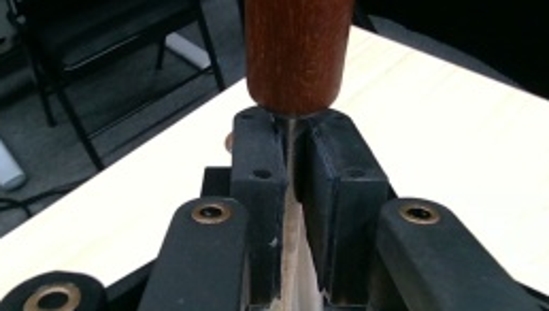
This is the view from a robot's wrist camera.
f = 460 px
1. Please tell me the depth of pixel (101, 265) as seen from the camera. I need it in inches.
Approximately 15.7 inches
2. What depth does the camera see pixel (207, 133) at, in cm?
Approximately 51.1 centimetres
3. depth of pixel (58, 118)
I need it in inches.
Approximately 62.3 inches
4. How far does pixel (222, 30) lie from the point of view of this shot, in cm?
Approximately 188.8 centimetres
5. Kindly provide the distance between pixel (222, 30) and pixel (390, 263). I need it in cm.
Approximately 190.5 centimetres
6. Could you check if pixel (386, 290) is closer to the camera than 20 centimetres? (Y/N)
Y
